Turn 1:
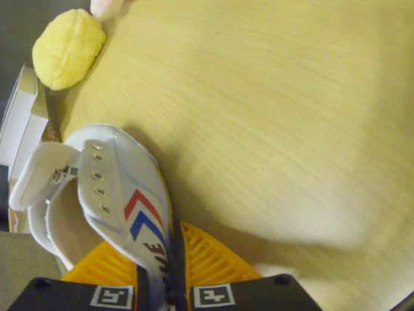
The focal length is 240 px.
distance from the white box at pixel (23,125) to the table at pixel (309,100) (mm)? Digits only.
447
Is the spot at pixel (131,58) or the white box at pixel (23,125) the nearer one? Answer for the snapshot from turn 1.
spot at pixel (131,58)
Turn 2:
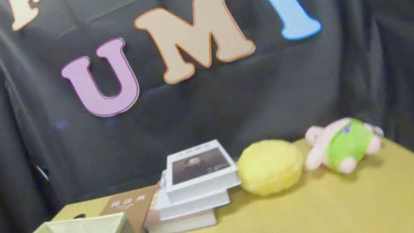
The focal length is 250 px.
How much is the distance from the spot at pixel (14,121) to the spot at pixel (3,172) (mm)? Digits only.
296
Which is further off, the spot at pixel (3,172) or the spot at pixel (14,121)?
spot at pixel (14,121)
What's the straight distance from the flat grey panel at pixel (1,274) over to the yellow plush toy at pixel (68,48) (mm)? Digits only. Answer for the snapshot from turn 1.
437
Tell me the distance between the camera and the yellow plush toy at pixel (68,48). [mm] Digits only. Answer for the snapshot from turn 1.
322
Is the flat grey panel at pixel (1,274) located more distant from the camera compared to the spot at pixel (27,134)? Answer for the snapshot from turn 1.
no
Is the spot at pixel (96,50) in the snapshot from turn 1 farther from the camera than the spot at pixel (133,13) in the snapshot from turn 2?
no
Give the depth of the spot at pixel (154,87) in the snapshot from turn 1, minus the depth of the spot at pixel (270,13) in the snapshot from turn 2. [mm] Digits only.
-717
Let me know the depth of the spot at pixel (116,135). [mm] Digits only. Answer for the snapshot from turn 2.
1036
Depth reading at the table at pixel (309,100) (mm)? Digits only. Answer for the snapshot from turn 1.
131
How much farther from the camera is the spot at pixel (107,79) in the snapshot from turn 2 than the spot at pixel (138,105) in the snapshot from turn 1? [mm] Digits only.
764
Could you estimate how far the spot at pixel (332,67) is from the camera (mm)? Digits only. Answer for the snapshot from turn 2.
971
